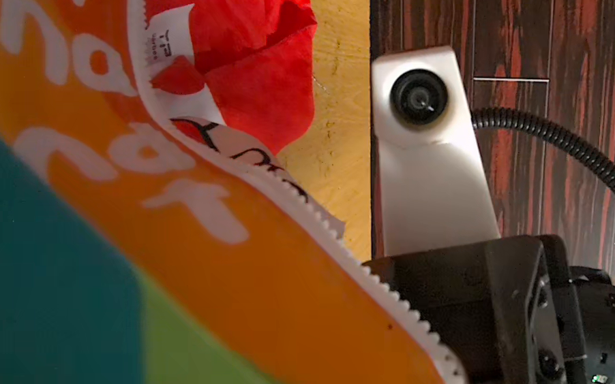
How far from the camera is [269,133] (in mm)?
359

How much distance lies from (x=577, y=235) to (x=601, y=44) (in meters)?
0.268

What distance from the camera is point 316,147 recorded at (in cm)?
52.3

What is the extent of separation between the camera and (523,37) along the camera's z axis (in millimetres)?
602

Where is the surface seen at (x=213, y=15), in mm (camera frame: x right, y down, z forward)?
(-55, -106, 323)

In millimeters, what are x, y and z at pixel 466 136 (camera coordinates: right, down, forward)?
(61, -20, 168)

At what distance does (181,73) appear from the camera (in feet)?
1.015

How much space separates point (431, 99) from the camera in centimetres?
16.9

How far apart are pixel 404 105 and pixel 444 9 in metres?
0.549

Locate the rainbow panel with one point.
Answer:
(198,294)

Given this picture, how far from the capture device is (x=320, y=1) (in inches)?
20.08

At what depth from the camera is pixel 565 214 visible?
24.47 inches

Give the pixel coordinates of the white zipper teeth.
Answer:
(408,316)

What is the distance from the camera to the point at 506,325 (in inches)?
5.23

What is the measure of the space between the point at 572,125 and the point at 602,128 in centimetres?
4.3
